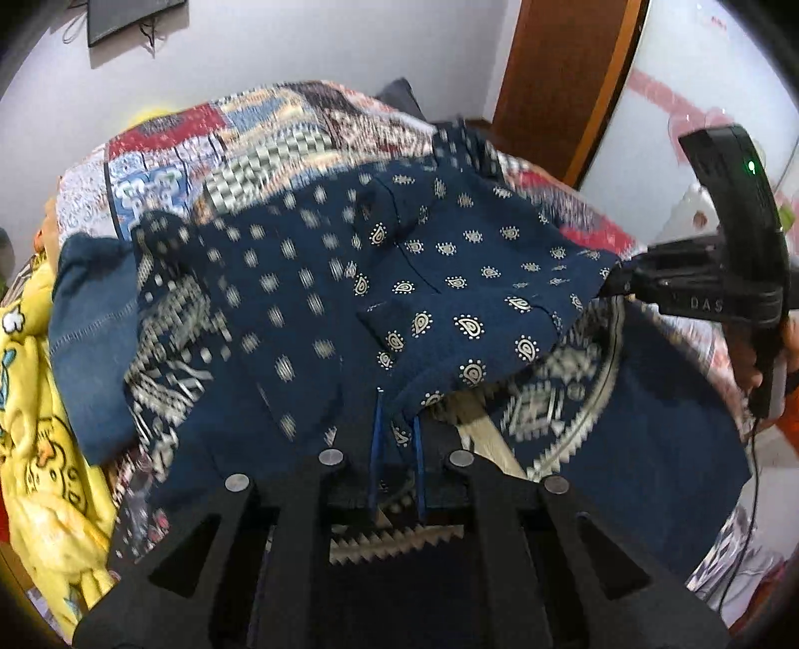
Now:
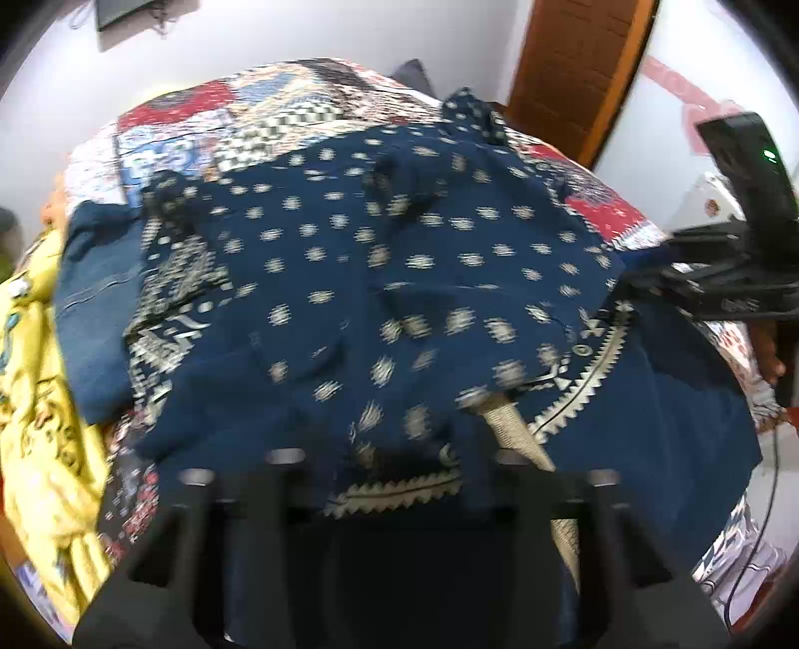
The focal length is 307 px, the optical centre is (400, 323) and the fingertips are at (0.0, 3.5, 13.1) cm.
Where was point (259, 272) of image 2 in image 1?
[260, 323]
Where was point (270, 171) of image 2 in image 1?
[266, 216]
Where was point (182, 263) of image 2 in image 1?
[179, 307]
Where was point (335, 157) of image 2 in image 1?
[329, 198]
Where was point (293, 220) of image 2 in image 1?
[292, 269]
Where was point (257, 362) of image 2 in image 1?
[265, 419]
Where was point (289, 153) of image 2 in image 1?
[283, 192]
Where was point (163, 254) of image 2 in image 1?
[158, 294]
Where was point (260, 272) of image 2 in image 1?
[261, 324]
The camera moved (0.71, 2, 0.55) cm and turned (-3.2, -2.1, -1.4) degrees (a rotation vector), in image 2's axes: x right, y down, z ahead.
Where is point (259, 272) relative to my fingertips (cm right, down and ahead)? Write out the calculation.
Match in image 1: (260, 323)
Lens distortion: too large to triangulate
Depth ≈ 17.3 cm
Right of the camera ≈ -8.6 cm
Down from the camera ≈ -3.2 cm
From the fingertips = (right, down, depth) - fingertips = (-8.6, -3.2, 17.3) - (0.0, 3.5, 13.1) = (-8.6, -6.7, 4.2) cm
Would closing now pinch that exact spot? no
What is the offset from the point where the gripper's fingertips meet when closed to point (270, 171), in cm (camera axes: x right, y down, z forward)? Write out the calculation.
Match in image 1: (266, 216)
Lens distortion: too large to triangulate
Depth ≈ 20.5 cm
Right of the camera ≈ -10.2 cm
Down from the camera ≈ -12.0 cm
From the fingertips = (right, down, depth) - fingertips = (-10.2, -12.0, 20.5) - (0.0, 3.5, 13.1) = (-10.2, -15.5, 7.4) cm
Would closing now pinch that exact spot? no
